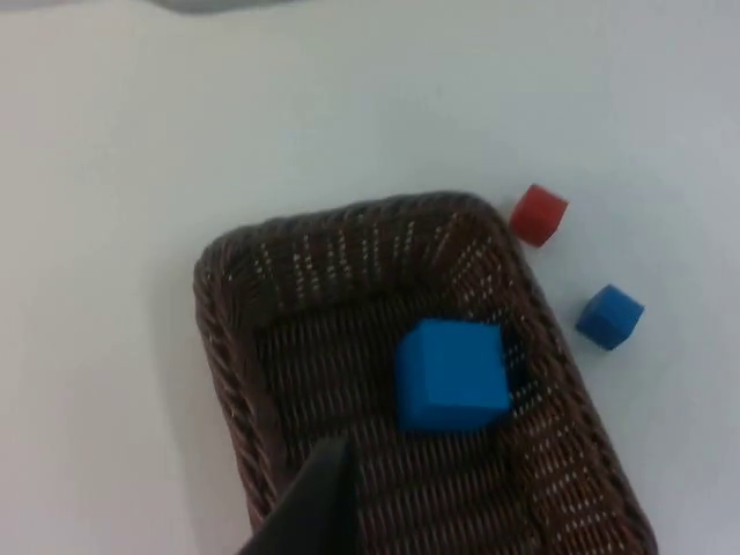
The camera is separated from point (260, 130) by 0.518 m.
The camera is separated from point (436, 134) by 0.553 m.
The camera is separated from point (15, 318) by 0.421 m.
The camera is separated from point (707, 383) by 0.503 m.
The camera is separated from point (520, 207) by 0.503 m.
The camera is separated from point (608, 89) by 0.616 m.
